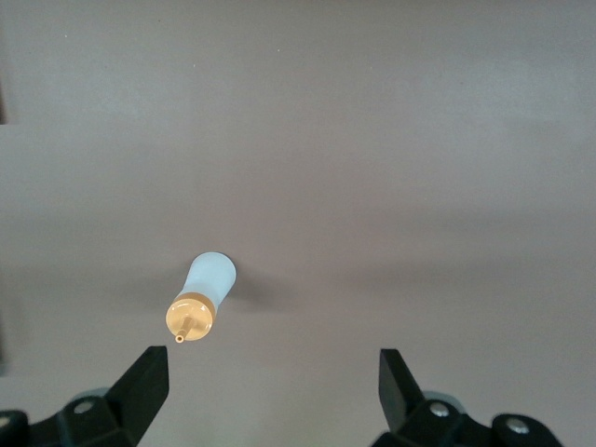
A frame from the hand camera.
What's the depth of the bottle seen at [202, 298] in this frame?
Options: 66 cm | 104 cm | 42 cm | 165 cm

42 cm

The bottle seen at [202, 298] sits on which side of the fingers, left or right?
Options: right | left

left

